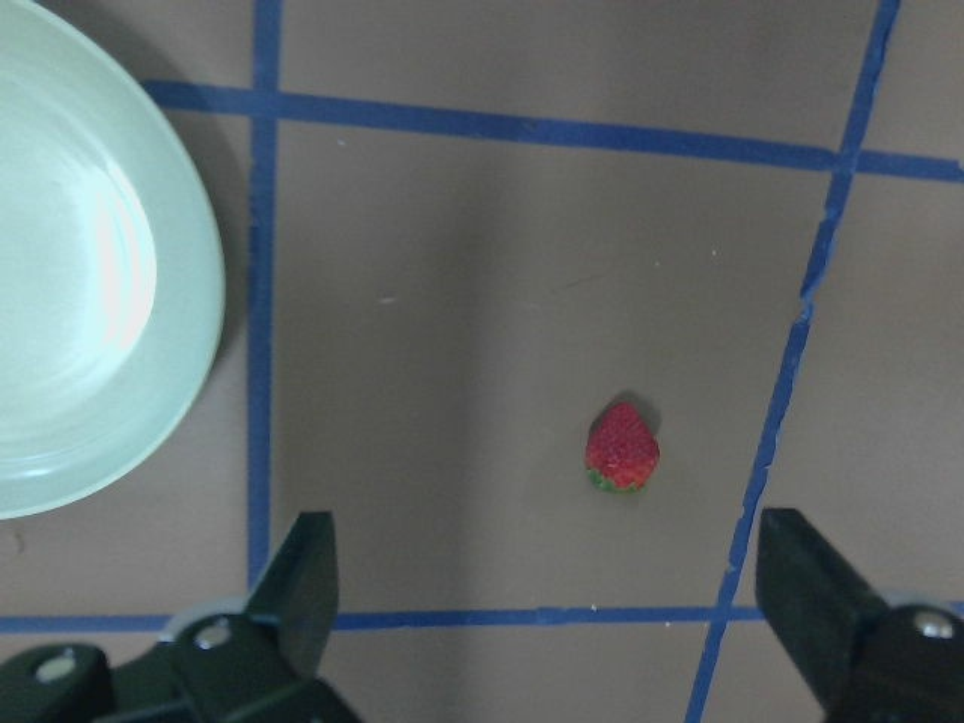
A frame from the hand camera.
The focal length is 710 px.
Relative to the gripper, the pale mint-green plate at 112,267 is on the left.
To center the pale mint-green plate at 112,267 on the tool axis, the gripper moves 15.8 centimeters left and 5.0 centimeters up.
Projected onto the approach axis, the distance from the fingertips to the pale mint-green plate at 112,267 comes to 11.5 centimeters.
